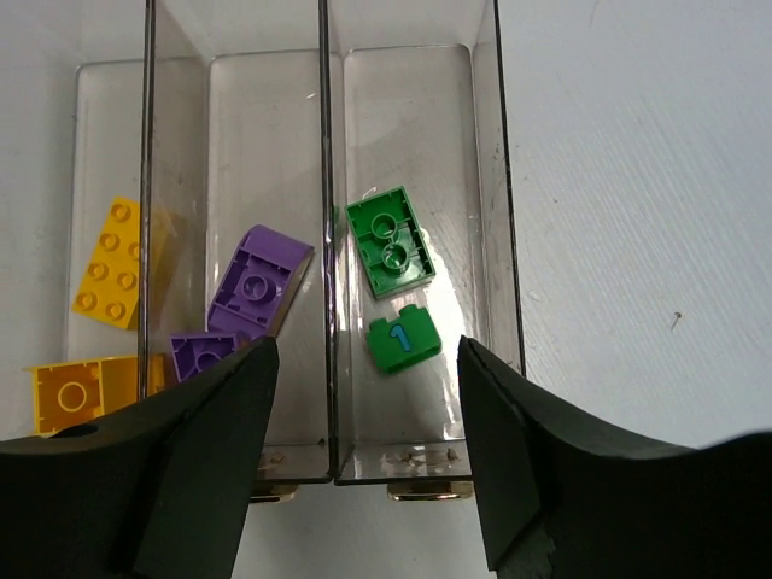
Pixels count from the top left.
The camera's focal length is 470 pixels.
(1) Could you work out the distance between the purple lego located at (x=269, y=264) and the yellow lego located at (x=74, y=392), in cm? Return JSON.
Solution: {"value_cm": 10.6}
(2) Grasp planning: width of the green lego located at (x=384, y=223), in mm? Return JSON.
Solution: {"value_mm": 32}
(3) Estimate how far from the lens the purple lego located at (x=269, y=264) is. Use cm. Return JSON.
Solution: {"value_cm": 24.0}
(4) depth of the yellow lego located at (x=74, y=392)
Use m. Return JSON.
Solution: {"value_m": 0.213}
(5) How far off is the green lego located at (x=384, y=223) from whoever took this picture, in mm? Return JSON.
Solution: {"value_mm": 241}
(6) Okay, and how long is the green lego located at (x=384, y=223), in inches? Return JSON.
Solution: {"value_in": 1.9}
